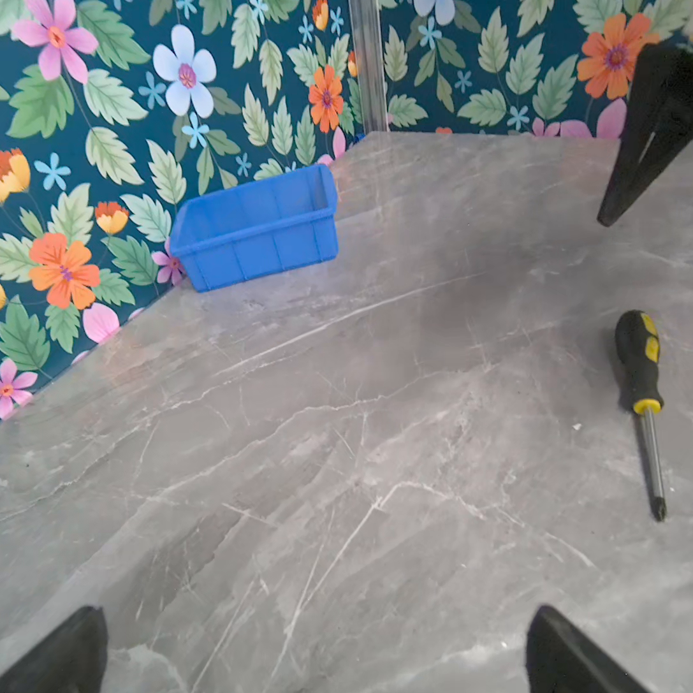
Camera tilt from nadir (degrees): 51°
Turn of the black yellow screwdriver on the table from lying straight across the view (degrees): 78°
